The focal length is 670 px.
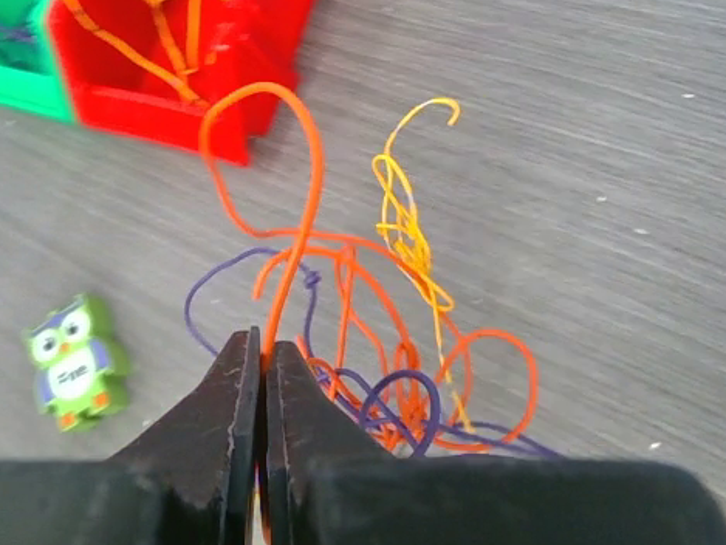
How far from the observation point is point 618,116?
1.056ft

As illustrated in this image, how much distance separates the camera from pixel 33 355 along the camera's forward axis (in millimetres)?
374

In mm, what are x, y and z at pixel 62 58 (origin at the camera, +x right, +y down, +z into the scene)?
(-166, -119, 351)

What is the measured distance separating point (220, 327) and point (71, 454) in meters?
0.12

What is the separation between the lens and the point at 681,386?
0.959 ft

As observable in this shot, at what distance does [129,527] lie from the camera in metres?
0.03

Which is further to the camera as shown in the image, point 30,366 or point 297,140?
point 30,366

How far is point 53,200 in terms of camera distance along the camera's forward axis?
41.5cm

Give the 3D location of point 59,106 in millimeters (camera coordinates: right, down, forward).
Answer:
(-182, -100, 381)

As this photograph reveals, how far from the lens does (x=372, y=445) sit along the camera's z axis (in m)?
0.09

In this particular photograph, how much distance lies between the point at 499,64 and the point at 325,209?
0.11 m

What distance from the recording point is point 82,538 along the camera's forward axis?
0.100 ft

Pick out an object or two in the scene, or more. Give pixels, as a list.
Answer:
- cables [406, 233]

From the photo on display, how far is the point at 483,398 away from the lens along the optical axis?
0.31m

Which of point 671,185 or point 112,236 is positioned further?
point 112,236

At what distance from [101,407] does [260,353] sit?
26.3 centimetres

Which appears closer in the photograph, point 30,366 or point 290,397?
point 290,397

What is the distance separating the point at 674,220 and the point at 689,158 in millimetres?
28
